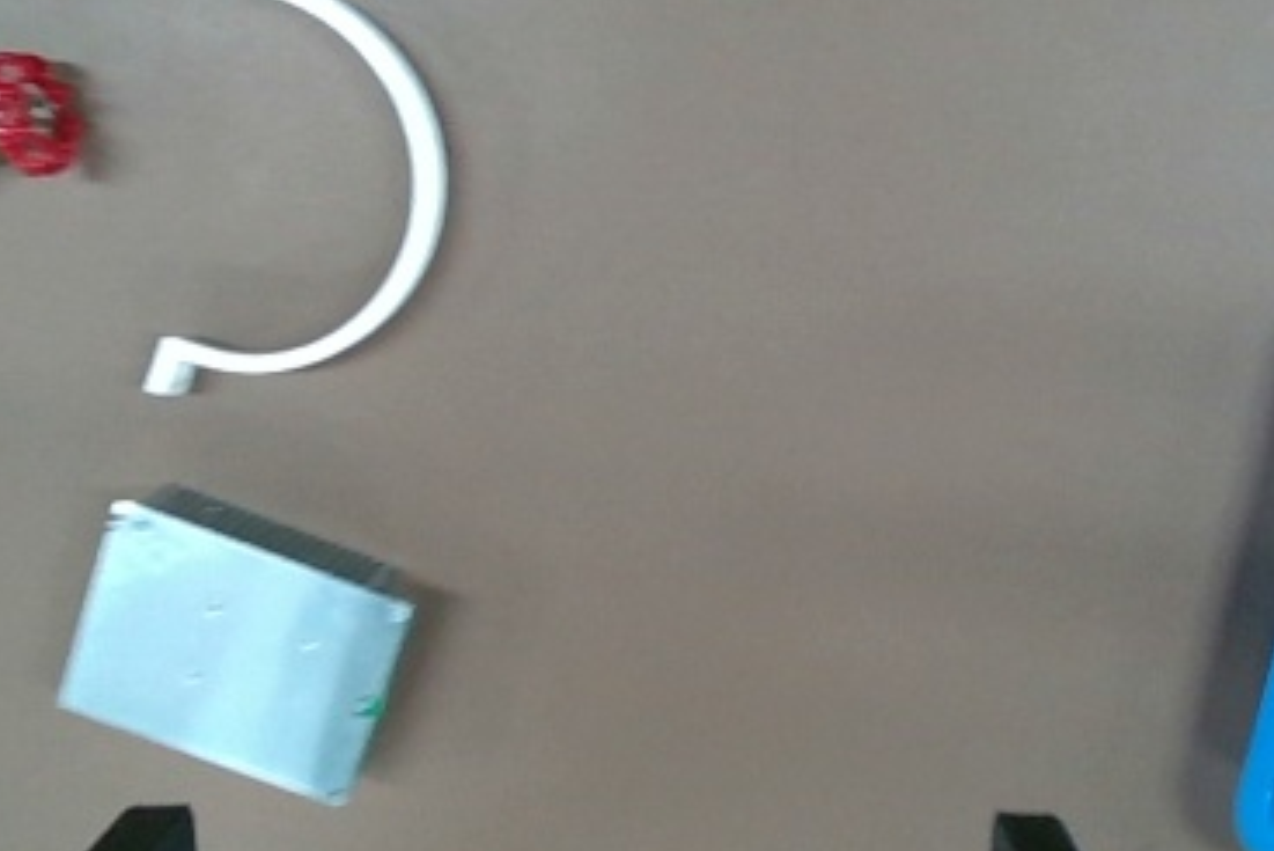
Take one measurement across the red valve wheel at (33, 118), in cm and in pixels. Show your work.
Real span ≈ 4.8 cm
Endpoints: (13, 55), (52, 173)
Span in pixels = √((52 − 13)² + (173 − 55)²) = 124 px
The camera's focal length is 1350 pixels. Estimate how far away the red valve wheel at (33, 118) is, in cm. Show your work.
Distance = focal length × real span / span in pixels = 1350 × 4.8 / 124 = 52.3 cm
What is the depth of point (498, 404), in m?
0.58
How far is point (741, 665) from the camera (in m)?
0.60
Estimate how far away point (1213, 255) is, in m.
0.56
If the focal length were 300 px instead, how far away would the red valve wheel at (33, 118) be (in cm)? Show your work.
Distance = focal length × real span / span in pixels = 300 × 4.8 / 124 = 11.6 cm
